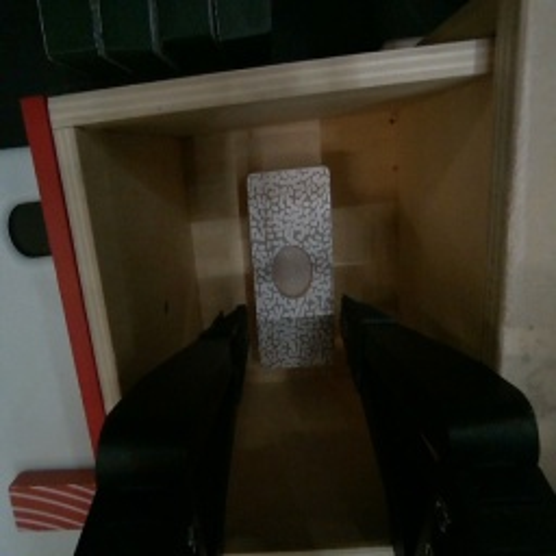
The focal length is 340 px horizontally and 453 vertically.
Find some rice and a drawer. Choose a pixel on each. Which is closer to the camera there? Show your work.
Rice: pixel (289, 239), depth ~ 15.1 cm
Drawer: pixel (131, 153), depth ~ 11.5 cm
Depths: 11.5 < 15.1
Answer: drawer
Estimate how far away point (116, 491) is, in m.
0.070
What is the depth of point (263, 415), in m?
0.161
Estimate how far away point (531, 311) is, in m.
0.079
